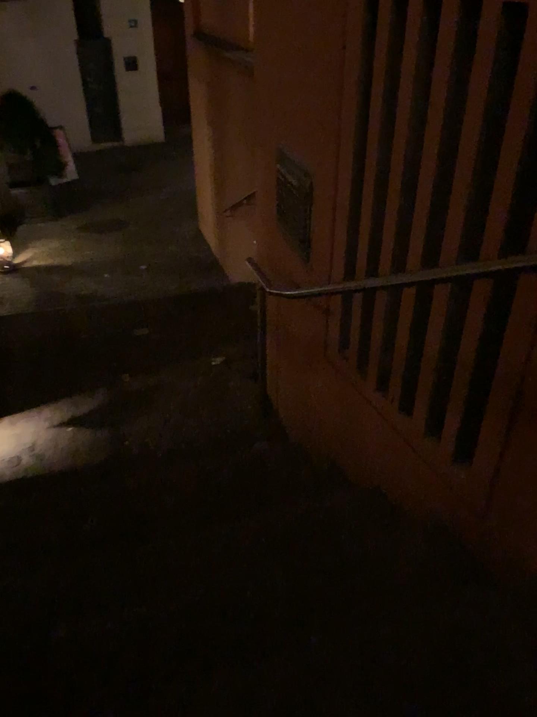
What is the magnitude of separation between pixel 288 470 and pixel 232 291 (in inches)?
103

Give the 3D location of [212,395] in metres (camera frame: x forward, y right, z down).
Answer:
(3.53, -0.33, 0.26)

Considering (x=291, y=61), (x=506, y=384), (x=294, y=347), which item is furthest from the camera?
(x=294, y=347)

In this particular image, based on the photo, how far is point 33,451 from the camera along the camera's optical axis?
3088 mm

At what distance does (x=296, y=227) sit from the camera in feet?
7.89

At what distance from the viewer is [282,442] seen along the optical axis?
296 centimetres

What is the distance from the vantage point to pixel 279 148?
8.22ft

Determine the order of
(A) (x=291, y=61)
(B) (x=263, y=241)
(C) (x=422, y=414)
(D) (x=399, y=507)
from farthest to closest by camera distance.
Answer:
(B) (x=263, y=241) > (A) (x=291, y=61) > (D) (x=399, y=507) > (C) (x=422, y=414)

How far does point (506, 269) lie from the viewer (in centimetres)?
132

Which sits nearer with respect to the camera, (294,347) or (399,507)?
(399,507)

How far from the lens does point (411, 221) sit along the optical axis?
5.42ft

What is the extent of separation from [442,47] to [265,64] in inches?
50.8

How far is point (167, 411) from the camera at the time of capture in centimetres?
338

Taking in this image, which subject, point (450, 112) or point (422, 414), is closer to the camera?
point (450, 112)

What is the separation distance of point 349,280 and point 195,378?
189 centimetres

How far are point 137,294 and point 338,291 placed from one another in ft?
9.82

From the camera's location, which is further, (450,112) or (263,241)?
(263,241)

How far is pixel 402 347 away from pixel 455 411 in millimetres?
276

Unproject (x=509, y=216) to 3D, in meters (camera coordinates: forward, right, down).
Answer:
(1.29, 0.53, -0.30)

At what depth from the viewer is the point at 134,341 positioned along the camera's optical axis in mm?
4094

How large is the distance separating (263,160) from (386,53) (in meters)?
1.09

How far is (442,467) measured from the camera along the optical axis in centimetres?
174

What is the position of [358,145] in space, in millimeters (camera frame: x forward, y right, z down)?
(1805, 277, -626)
